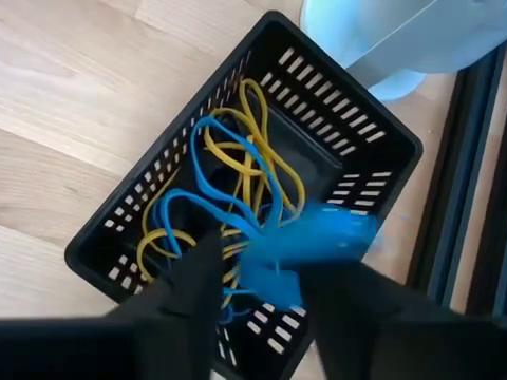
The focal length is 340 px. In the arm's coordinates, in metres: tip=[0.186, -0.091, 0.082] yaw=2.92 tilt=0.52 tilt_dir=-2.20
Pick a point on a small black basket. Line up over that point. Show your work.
Small black basket: pixel (243, 201)
Going straight down, the gripper lands at: (210, 238)
Error right in the image: about 0.011 m
Error up in the image: about 0.020 m
Image right, in the arm's axes = (cos(yaw), sin(yaw)) = (cos(2.92), sin(2.92)) = (-0.976, 0.220)
Image up, in the arm's axes = (-sin(yaw), cos(yaw)) = (-0.220, -0.976)
Move = error right * image right + error up * image up = 0.011 * (-0.976, 0.220) + 0.020 * (-0.220, -0.976) = (-0.015, -0.017) m
Target = tip + move = (0.186, -0.091) + (-0.015, -0.017) = (0.171, -0.108) m
Distance to move = sqrt((-0.015)^2 + (-0.017)^2) = 0.023 m
Already lined up (within 0.02 m)? 0.023 >= 0.02, so no
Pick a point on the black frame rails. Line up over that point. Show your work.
Black frame rails: pixel (486, 211)
Going straight down, the gripper lands at: (210, 238)
Error right in the image: about 0.215 m
Error up in the image: about 0.019 m
Image right, in the arm's axes = (cos(yaw), sin(yaw)) = (cos(2.92), sin(2.92)) = (-0.976, 0.220)
Image up, in the arm's axes = (-sin(yaw), cos(yaw)) = (-0.220, -0.976)
Move = error right * image right + error up * image up = 0.215 * (-0.976, 0.220) + 0.019 * (-0.220, -0.976) = (-0.214, 0.029) m
Target = tip + move = (0.186, -0.091) + (-0.214, 0.029) = (-0.028, -0.062) m
Distance to move = sqrt((-0.214)^2 + 0.029^2) = 0.216 m
Already lined up (within 0.02 m)? 0.216 >= 0.02, so no
